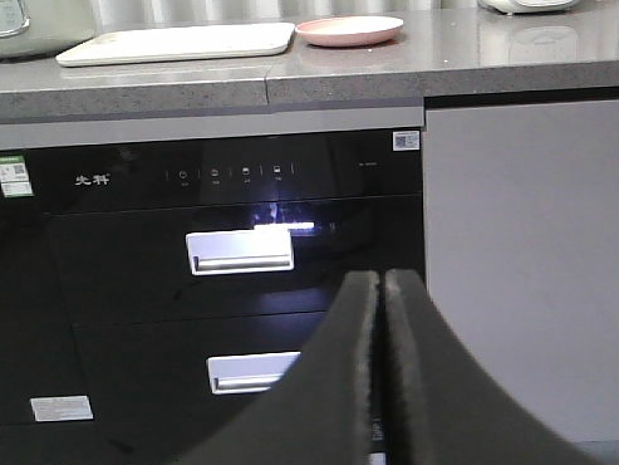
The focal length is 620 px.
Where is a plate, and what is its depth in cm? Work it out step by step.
Pixel: (225, 39)
Endpoints: (66, 50), (291, 37)
Apparent size = sqrt((291 - 66)^2 + (50 - 37)^2) = 225 px
True size: about 38.0 cm
Depth = focal length * true size / apparent size = 620 * 38.0 / 225 = 104.7 cm
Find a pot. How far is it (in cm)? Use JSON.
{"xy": [35, 11], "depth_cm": 105.3}
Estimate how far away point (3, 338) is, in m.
1.037
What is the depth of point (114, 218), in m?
0.967
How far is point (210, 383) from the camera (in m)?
1.090
